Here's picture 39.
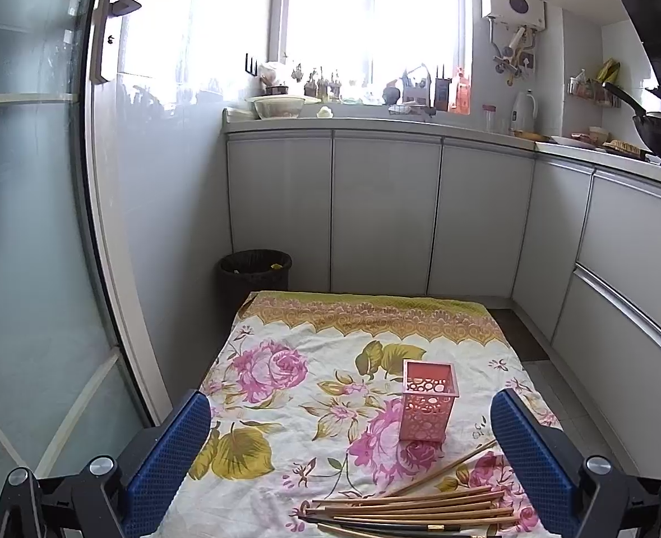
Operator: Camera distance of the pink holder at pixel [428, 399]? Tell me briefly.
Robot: Maybe 1.4 feet.
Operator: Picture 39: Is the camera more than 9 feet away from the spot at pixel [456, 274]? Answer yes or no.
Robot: No.
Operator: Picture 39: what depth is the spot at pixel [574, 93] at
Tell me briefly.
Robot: It's roughly 3.9 feet from the lens.
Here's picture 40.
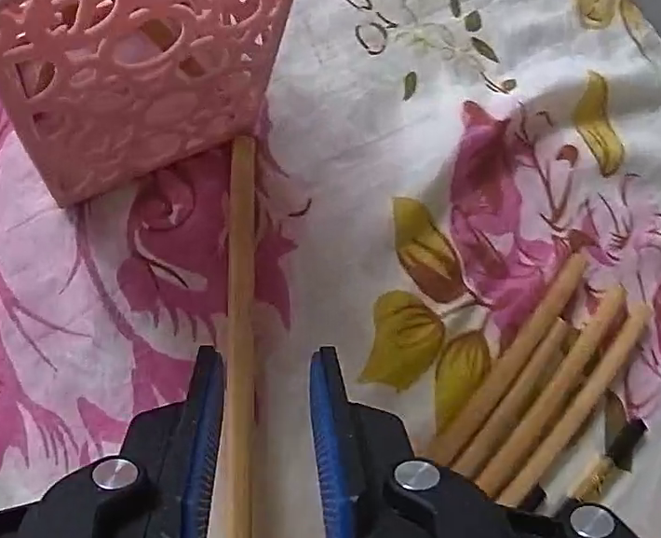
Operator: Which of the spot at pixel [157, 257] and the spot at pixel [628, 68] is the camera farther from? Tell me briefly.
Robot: The spot at pixel [628, 68] lies farther out.
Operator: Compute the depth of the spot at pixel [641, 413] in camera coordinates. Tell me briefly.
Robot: Close to 0.6 feet.
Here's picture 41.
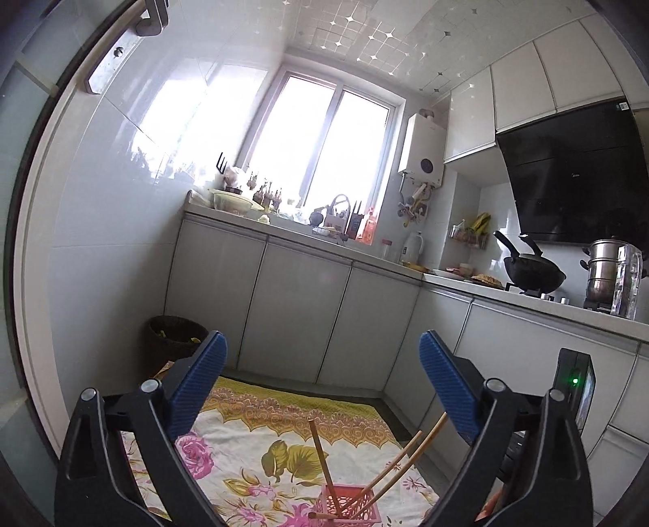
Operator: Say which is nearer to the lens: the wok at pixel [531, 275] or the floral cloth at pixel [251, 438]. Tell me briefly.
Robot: The floral cloth, by the look of it.
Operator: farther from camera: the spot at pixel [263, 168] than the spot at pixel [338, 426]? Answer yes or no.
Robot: Yes.
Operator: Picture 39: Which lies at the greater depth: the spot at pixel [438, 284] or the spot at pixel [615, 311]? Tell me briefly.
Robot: Farther: the spot at pixel [438, 284]
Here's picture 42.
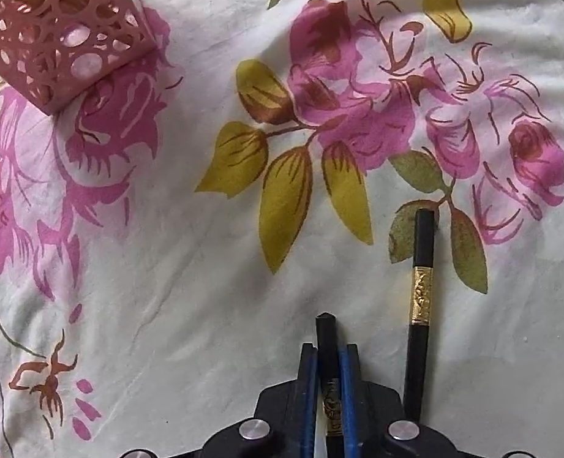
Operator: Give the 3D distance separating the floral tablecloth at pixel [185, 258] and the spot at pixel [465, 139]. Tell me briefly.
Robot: 0.4 feet
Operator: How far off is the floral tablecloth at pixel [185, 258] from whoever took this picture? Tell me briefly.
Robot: 0.5 feet from the camera.
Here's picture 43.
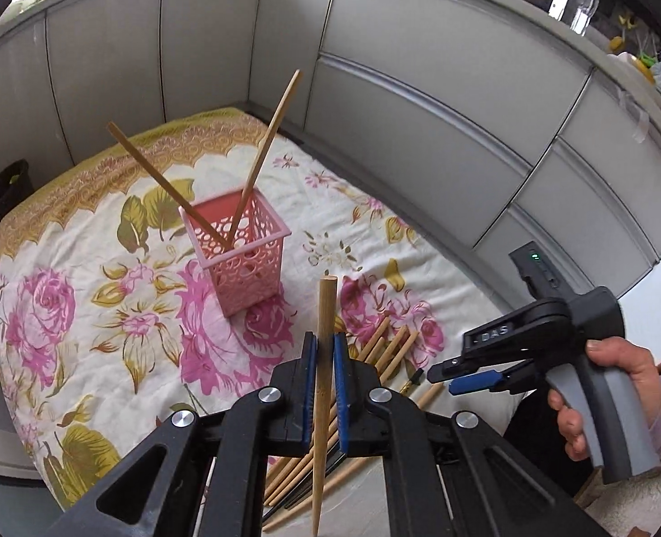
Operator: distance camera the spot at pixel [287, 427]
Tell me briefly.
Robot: Estimated at 0.2 feet.
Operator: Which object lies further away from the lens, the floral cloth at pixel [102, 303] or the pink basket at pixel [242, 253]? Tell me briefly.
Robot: The floral cloth, I'd say.
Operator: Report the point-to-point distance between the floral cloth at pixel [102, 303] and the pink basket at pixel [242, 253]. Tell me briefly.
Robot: Straight line: 0.7 feet.
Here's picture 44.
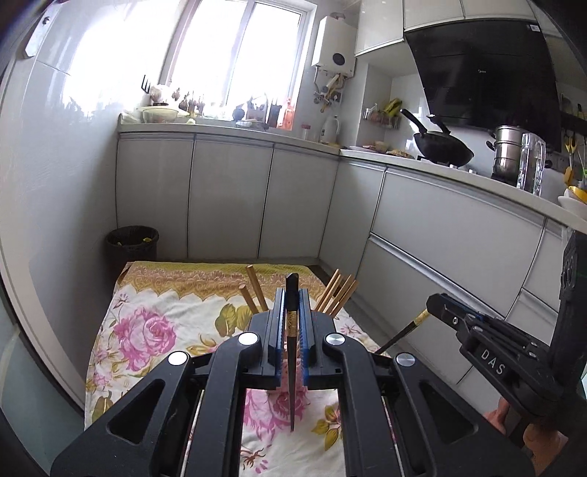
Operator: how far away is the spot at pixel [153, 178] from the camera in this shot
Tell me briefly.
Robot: Somewhere near 3.0 feet.
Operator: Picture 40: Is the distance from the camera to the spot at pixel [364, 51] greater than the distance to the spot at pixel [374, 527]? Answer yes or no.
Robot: Yes.
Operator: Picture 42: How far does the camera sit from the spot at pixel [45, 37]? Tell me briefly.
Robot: Depth: 0.4 feet.
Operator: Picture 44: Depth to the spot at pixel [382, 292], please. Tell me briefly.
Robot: The camera is 3.2 feet from the spot at pixel [382, 292].
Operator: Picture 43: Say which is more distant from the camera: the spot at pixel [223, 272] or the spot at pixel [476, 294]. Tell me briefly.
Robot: The spot at pixel [476, 294] is the farther one.
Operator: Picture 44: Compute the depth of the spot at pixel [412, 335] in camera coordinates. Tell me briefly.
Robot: Its depth is about 2.6 feet.
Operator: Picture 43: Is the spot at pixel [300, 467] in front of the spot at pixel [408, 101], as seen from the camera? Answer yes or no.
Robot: Yes.
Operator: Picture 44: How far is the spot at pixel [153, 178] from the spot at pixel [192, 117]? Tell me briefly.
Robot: It comes to 2.3 feet.
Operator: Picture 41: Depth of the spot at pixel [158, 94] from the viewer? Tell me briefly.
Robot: Around 1.4 feet.
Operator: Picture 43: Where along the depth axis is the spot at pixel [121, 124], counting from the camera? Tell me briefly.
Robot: Roughly 2.3 feet.
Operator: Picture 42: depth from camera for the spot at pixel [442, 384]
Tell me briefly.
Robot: Its depth is about 0.4 feet.
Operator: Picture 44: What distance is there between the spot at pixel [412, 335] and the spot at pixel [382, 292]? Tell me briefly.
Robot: About 0.8 feet.
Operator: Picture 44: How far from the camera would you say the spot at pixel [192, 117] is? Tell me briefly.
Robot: Its depth is about 4.3 feet.
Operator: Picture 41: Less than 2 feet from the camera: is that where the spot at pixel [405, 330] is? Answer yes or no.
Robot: No.
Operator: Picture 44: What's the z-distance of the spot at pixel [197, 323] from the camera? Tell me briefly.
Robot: Estimated at 1.5 feet.
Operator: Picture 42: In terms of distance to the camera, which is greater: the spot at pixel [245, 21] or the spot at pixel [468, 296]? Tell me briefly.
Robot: The more distant is the spot at pixel [245, 21].
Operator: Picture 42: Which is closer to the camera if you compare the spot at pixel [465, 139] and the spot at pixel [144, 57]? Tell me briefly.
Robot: Looks like the spot at pixel [465, 139].
